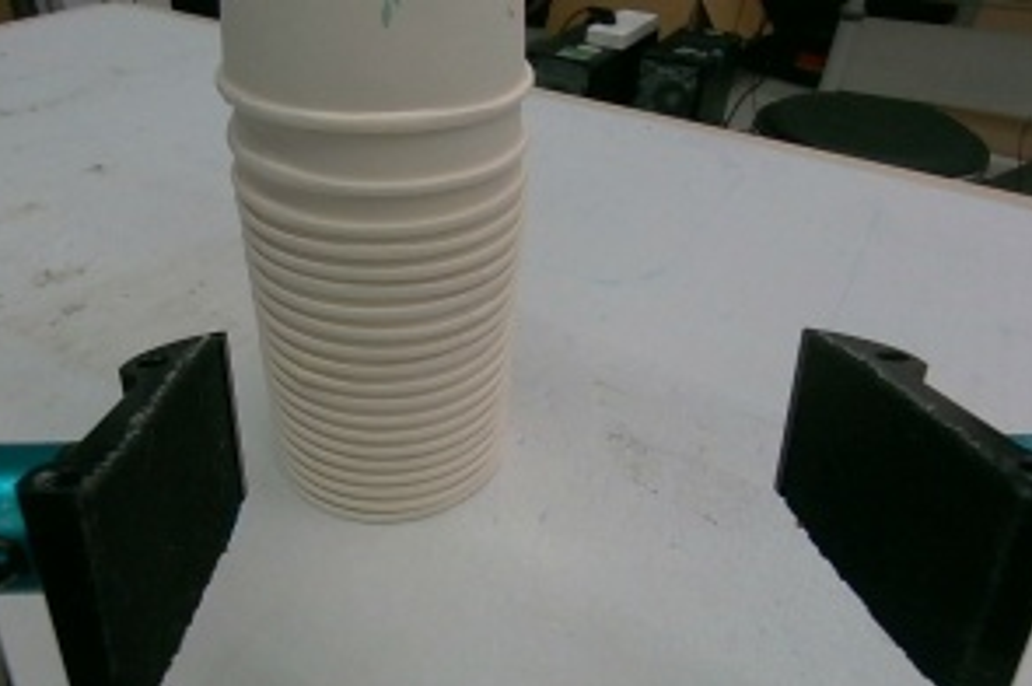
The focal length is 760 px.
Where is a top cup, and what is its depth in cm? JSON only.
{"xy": [372, 64], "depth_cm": 14.4}
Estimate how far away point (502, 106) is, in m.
0.16
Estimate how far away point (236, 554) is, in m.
0.21
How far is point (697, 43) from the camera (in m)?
1.72
